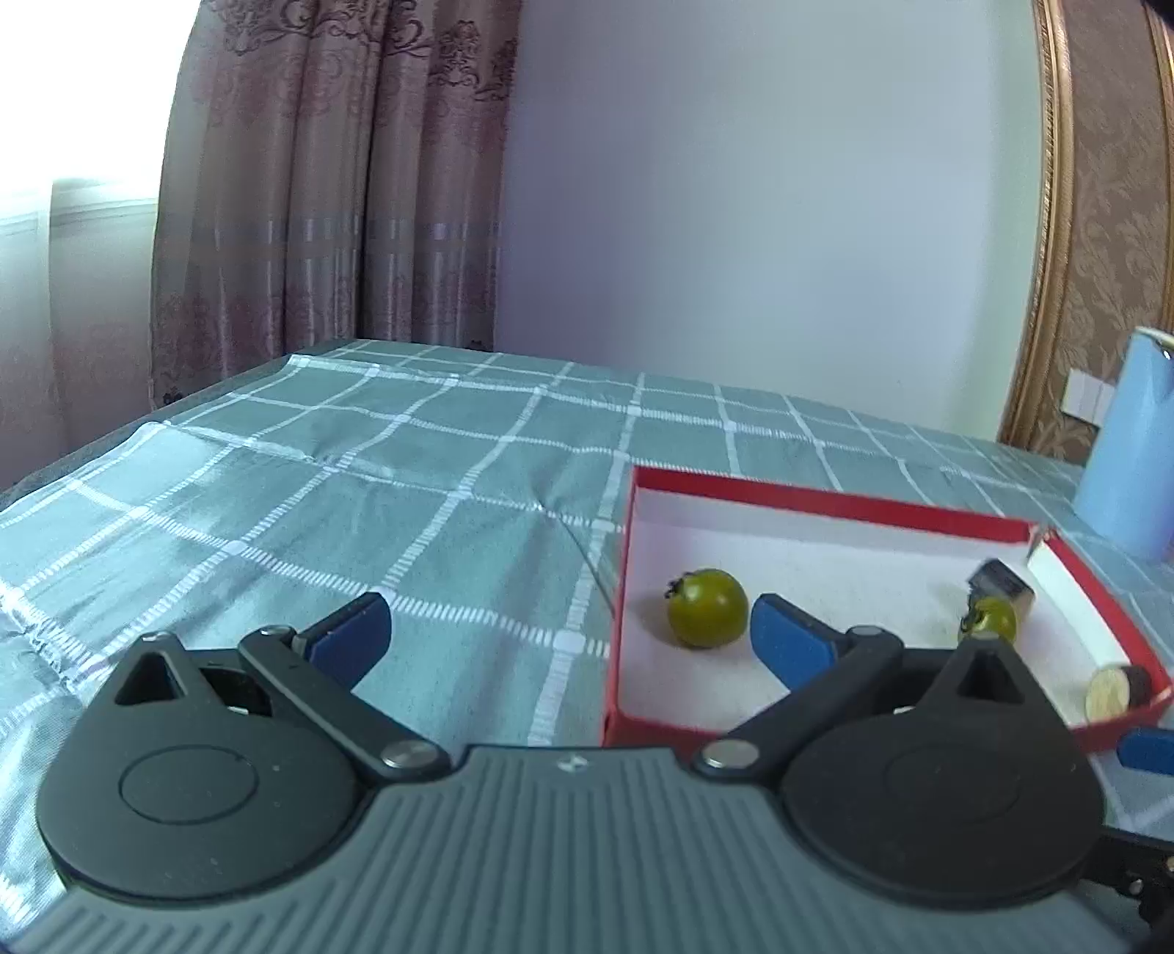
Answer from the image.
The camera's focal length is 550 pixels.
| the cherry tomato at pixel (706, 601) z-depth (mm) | 216 |
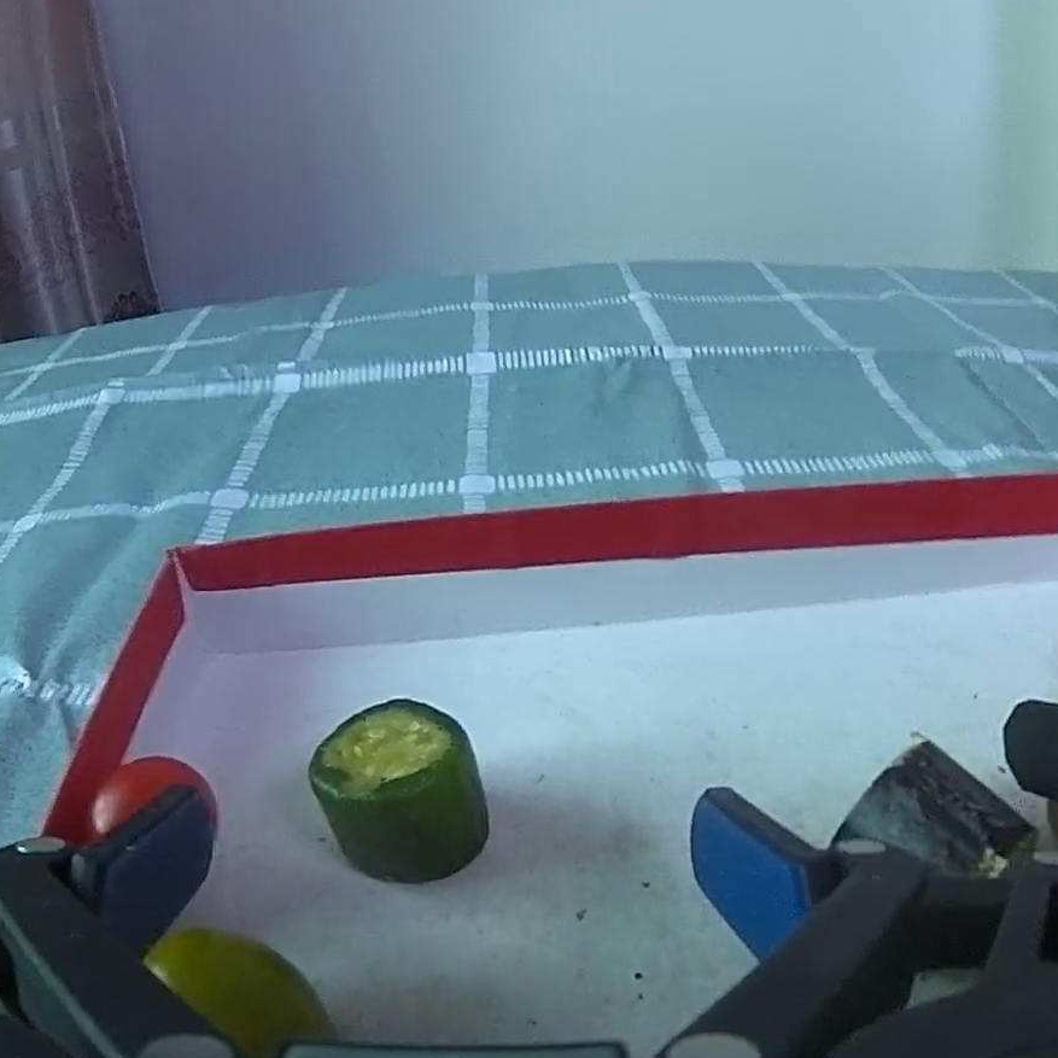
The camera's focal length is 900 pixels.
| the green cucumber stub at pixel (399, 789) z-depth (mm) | 162 |
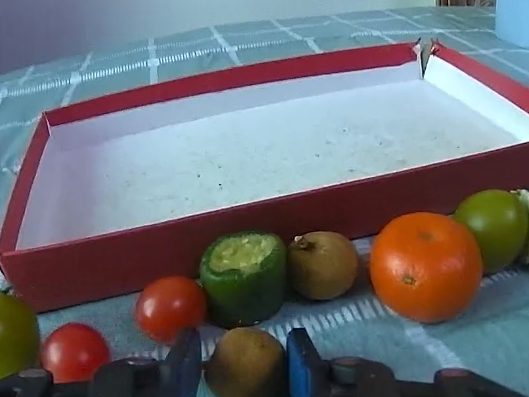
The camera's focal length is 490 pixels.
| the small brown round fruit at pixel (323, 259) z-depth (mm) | 186 |
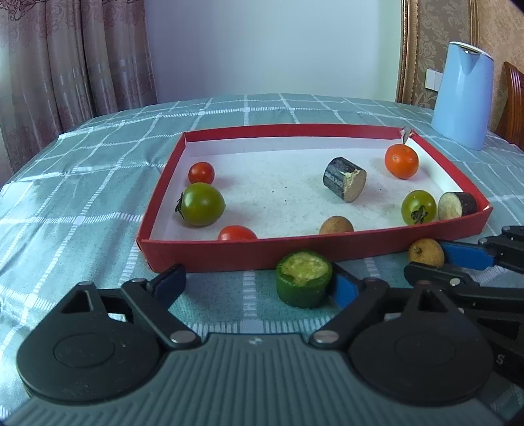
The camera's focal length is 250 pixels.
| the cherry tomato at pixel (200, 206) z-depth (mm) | 185 |
